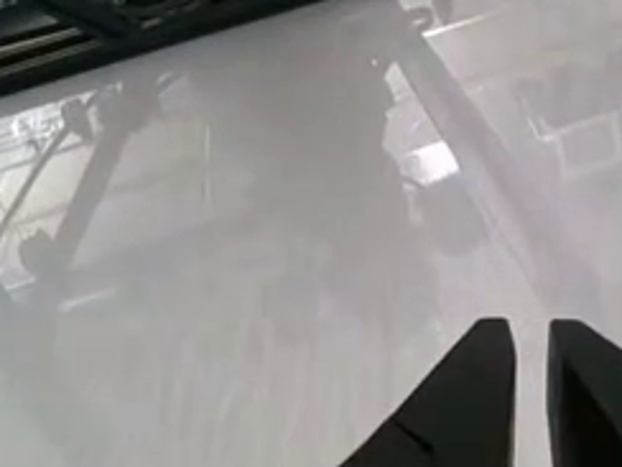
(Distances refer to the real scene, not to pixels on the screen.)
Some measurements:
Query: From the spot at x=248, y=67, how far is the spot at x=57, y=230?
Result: 20.1 centimetres
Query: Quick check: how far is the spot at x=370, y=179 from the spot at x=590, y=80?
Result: 13.7 centimetres
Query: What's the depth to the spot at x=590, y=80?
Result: 44.1 centimetres
